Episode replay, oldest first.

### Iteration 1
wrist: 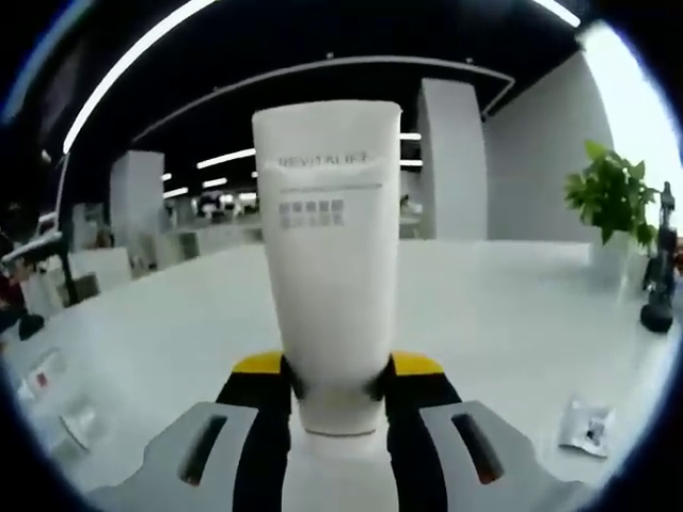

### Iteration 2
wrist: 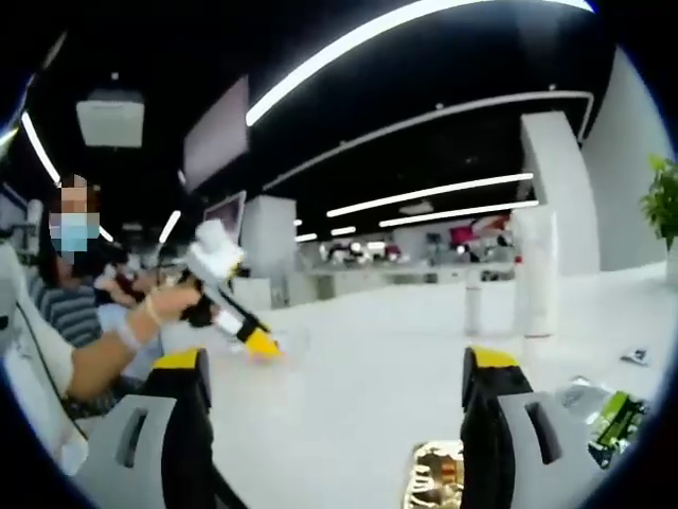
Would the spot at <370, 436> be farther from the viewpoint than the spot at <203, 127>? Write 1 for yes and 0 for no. 0
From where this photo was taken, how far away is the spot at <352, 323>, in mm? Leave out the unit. 492
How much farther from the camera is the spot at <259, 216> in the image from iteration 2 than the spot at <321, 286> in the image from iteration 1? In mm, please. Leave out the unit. 4577
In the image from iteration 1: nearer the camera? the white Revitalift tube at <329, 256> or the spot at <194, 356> white Revitalift tube at <329, 256>
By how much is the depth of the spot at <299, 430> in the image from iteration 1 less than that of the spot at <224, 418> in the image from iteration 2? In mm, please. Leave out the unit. 25
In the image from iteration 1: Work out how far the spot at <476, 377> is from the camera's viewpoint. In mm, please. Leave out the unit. 151
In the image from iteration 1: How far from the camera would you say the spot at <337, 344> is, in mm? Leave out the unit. 78
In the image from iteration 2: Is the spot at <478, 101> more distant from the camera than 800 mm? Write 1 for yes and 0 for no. 1
